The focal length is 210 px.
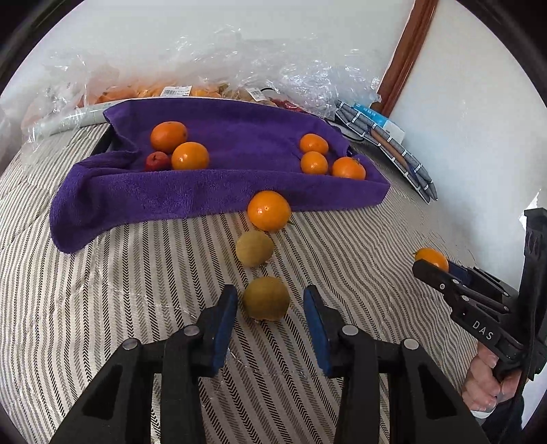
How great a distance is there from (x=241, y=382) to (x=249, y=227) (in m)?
0.114

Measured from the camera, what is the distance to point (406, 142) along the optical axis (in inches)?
21.29

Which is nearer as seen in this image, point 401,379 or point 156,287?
point 401,379

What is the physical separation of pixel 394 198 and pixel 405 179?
166mm

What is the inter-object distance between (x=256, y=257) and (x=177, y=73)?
0.408 meters

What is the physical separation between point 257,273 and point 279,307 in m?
0.036

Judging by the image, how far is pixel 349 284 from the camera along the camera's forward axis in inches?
6.37

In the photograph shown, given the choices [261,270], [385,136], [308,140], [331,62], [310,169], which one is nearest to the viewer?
[261,270]

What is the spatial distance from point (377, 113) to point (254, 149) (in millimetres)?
403

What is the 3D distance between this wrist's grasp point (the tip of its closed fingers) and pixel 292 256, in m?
0.041

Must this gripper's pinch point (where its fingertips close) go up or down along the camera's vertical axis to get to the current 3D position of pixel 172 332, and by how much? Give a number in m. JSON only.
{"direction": "down", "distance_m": 0.019}

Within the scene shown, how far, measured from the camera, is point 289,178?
6.57 inches

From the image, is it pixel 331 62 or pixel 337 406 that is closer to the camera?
pixel 337 406

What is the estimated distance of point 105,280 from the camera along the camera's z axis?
0.103 m

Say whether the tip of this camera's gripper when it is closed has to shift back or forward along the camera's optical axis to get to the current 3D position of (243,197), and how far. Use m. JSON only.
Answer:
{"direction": "forward", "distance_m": 0.031}

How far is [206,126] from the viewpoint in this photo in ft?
0.828

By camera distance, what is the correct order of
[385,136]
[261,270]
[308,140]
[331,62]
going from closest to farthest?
1. [261,270]
2. [308,140]
3. [331,62]
4. [385,136]

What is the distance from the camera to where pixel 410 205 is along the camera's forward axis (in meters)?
0.313

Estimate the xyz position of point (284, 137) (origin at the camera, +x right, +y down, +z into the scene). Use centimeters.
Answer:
(2.1, -14.5, 28.2)

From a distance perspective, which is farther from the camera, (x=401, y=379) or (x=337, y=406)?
(x=337, y=406)

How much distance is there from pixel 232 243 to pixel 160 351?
0.322 ft

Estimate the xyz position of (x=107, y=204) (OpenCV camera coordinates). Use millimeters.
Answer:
(-116, -23, 115)

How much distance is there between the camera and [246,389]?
91 mm

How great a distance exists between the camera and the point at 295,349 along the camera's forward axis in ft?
0.373

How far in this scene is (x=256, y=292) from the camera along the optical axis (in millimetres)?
112

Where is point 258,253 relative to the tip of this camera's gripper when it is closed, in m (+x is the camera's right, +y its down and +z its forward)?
(-0.007, -0.024, 0.005)

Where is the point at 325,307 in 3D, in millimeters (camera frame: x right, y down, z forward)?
(26, 33, 92)
